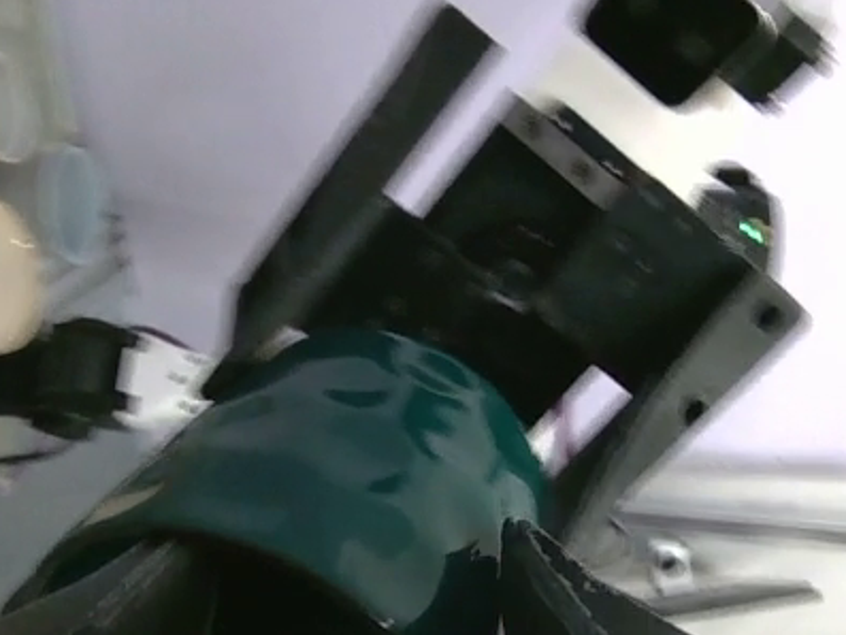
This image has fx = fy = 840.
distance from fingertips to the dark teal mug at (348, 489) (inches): 0.5
